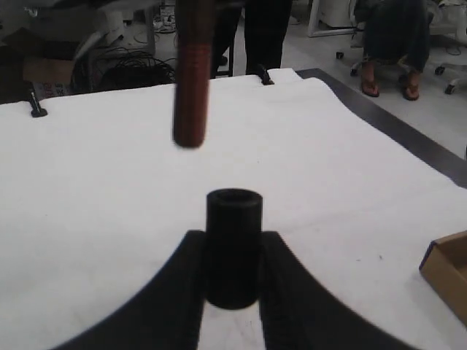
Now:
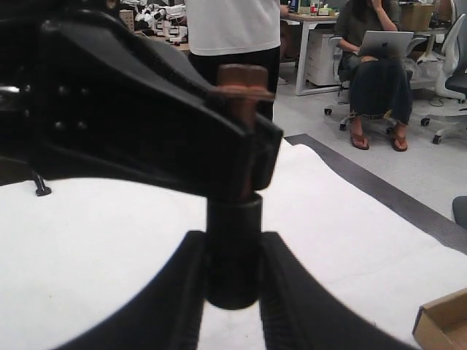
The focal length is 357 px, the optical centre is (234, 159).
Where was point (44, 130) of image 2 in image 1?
moved
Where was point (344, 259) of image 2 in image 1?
[352, 193]
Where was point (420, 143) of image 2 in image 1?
[432, 92]
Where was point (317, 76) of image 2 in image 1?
[331, 17]
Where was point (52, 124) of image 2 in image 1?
moved
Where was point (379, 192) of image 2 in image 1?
[393, 129]
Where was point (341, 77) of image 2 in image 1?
[357, 18]
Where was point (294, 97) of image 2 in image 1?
[305, 38]
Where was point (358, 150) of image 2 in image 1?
[368, 97]
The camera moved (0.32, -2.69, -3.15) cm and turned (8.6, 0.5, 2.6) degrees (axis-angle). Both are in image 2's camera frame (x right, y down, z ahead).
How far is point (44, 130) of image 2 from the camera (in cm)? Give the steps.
Same point in image 1: it moved, so can't triangulate
Depth ≈ 12.2 cm
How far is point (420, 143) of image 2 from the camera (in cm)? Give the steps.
Same point in image 1: (432, 92)
Lens distortion: small
With the camera's turn undone = (432, 92) rotated by (-8.6, -0.5, -2.6) degrees = (422, 138)
Disparity in y = 138 - 143 = -5 px, too small to triangulate
Depth ≈ 257.0 cm
